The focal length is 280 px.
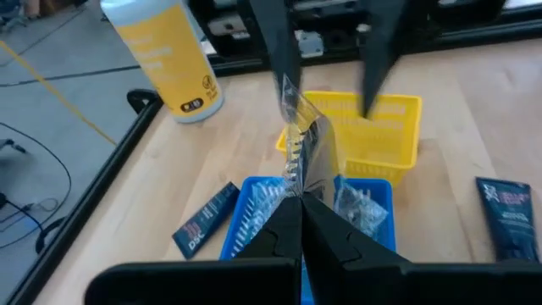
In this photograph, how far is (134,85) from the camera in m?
2.728

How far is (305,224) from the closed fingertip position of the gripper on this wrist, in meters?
0.022

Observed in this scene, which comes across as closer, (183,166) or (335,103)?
(335,103)

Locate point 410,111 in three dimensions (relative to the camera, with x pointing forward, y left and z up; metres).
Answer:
(0.336, -0.169, 0.054)

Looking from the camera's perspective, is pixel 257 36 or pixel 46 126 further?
pixel 46 126

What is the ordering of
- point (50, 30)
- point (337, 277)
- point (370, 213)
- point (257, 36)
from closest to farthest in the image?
point (337, 277), point (257, 36), point (370, 213), point (50, 30)

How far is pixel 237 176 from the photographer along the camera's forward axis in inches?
15.55

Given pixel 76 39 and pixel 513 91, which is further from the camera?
pixel 76 39

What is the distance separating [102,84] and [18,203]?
1.517 meters

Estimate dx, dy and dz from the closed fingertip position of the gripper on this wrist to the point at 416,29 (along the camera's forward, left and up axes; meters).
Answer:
(0.039, -0.068, 0.088)

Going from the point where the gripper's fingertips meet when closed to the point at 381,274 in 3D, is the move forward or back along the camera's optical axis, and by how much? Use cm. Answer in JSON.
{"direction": "back", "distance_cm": 6.6}

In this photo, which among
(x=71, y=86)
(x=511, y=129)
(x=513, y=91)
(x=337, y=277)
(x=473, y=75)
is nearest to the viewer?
(x=337, y=277)

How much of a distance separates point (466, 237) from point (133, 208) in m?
0.420

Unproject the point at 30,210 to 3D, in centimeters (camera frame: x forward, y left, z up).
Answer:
(182.9, 163.4, -37.2)

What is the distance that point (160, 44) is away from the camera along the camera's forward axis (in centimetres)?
39.6

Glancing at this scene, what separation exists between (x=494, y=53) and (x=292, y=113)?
47.8 centimetres

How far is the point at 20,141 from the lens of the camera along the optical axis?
8.289 feet

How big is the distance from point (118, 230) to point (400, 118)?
41.2 cm

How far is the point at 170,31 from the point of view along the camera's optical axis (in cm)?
39.3

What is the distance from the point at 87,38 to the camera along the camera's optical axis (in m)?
4.211

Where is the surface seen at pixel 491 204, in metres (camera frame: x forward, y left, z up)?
(0.270, -0.217, -0.049)

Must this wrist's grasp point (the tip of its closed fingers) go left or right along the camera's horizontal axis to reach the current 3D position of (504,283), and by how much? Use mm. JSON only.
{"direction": "right", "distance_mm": 20}

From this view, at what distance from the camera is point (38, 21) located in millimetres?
5260

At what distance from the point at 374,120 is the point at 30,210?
2341 mm

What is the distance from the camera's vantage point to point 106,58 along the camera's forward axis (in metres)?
3.447

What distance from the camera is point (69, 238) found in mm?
389

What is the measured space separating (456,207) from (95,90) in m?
3.412
